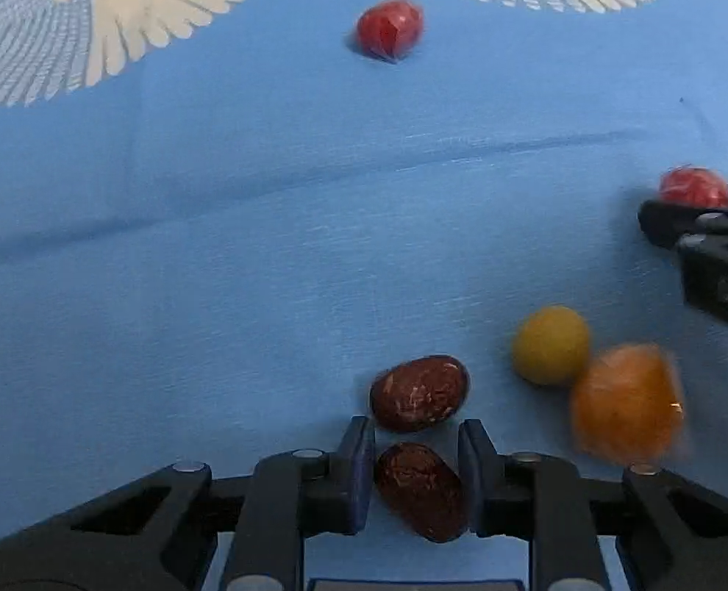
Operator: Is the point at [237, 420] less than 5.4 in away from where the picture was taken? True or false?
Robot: False
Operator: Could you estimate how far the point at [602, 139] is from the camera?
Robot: The camera is 9.0 in from the point at [602, 139].
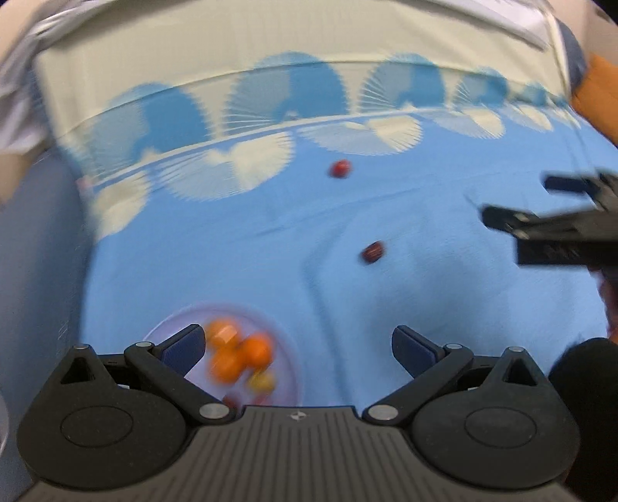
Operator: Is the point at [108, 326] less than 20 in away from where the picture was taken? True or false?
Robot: True
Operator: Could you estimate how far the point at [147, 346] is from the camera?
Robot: The camera is 3.6 in from the point at [147, 346].
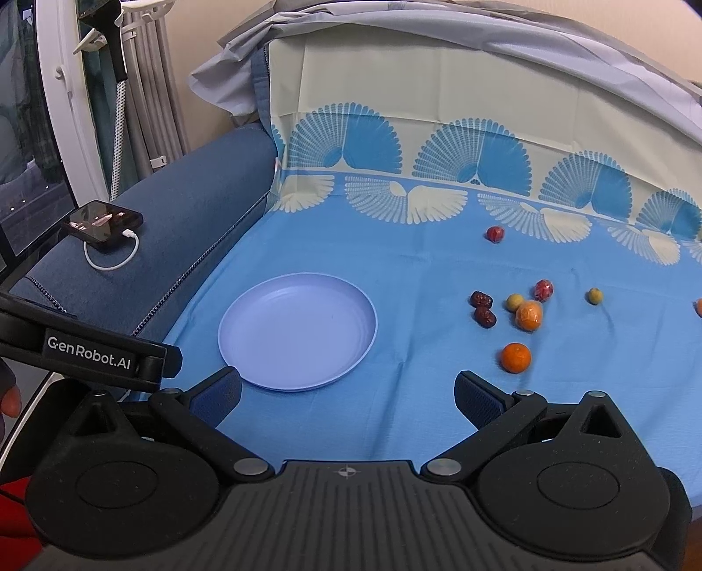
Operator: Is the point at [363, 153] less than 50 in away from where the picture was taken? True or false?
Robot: True
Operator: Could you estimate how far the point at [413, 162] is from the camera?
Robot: The camera is 26.7 in from the point at [413, 162].
